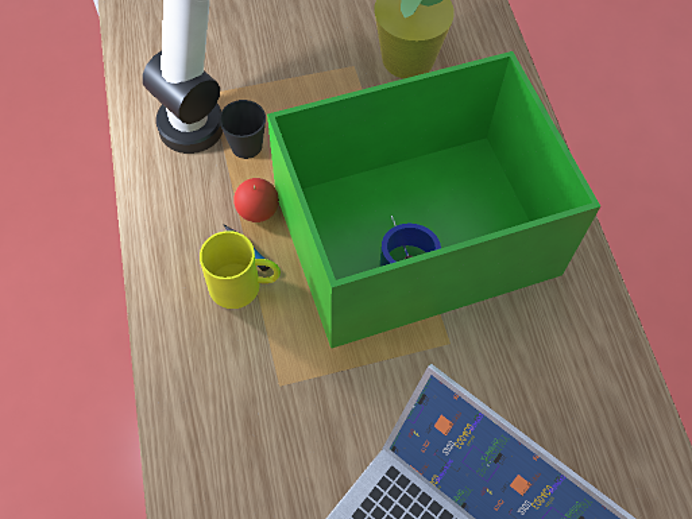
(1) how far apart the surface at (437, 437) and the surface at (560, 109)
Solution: around 1.66m
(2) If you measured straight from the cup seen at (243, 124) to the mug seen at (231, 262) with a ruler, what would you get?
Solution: around 0.26m
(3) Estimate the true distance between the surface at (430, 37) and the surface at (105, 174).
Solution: around 1.29m
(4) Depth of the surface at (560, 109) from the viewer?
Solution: around 2.53m
